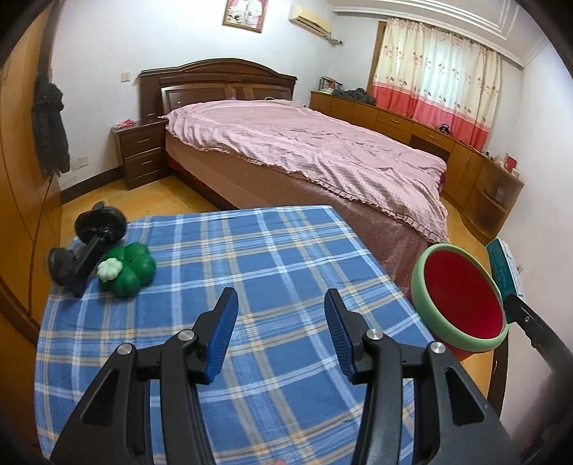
Question: Distance from point (x=451, y=131) to point (x=390, y=106)? I need it in centimetres. Round it. Answer in JSON.
Answer: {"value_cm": 94}

Question: Distance from the blue checked cloth at (x=251, y=258) to point (x=353, y=336)? I need it in centimetres. Round it. Answer in JSON.
Answer: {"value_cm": 26}

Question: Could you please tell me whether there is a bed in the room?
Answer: Yes, there is.

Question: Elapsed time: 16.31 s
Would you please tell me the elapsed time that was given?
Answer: The elapsed time given is 16.31 s.

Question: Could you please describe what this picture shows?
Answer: A bedroom with a bed under a pink cover, wooden furniture and a curtained window is seen behind a table with a blue checked cloth, with black gripper fingers reaching in from the bottom edge.

Question: Tell which is farther away: the point at (x=131, y=268) or point (x=420, y=298). Answer in JSON.
Answer: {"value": "point (x=420, y=298)"}

